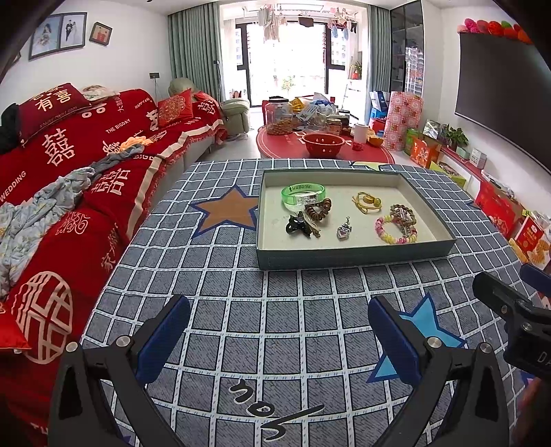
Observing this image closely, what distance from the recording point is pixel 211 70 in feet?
7.73

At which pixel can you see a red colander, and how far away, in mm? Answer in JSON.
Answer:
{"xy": [324, 144], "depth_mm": 747}

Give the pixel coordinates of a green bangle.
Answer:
(302,193)

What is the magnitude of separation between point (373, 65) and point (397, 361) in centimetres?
368.2

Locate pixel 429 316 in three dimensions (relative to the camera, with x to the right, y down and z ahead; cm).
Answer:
(17.6, 9.4, 18.7)

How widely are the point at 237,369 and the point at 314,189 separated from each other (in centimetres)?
30.2

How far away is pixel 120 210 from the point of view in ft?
2.36

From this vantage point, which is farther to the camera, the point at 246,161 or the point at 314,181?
the point at 246,161

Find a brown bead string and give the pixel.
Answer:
(401, 212)

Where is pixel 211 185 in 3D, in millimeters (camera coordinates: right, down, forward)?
(-140, -106, 426)

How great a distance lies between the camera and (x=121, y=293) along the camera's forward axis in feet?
0.73

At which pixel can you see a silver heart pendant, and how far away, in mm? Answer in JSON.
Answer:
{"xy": [343, 231], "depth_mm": 290}

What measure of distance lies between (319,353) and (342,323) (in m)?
0.04

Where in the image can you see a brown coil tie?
(319, 208)

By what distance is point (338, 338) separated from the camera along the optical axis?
0.18m

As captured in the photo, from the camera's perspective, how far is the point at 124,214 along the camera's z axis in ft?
2.44

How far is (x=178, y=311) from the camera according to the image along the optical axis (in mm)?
87

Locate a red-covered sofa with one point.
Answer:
(69,165)

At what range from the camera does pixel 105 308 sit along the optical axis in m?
0.20

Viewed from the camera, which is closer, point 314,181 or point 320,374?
point 320,374

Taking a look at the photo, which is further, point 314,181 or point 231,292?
point 314,181

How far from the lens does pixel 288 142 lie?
99.2 centimetres

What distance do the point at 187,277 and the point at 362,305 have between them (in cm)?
21.1
